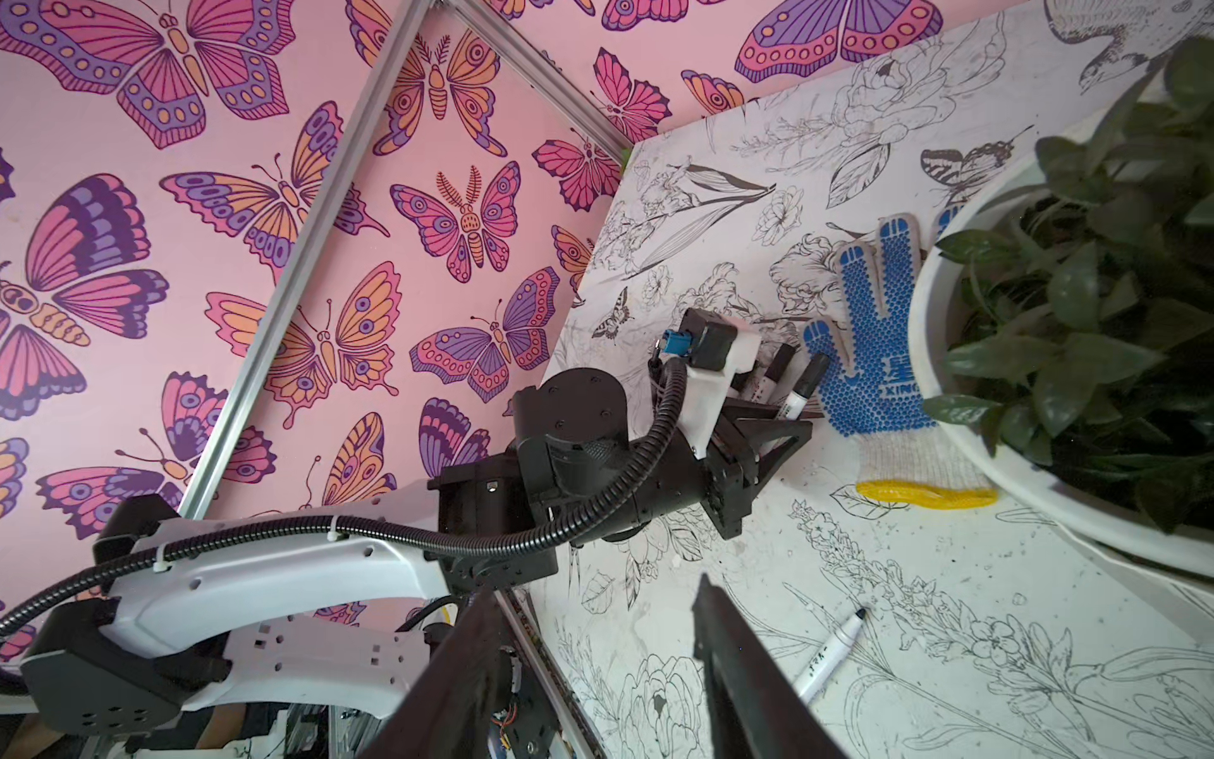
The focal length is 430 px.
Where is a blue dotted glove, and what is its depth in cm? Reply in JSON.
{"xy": [870, 388], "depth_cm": 33.2}
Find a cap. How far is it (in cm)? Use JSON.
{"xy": [819, 362], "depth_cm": 32.5}
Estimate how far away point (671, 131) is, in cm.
68.7
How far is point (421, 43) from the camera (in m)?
0.630
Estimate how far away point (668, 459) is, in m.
0.304
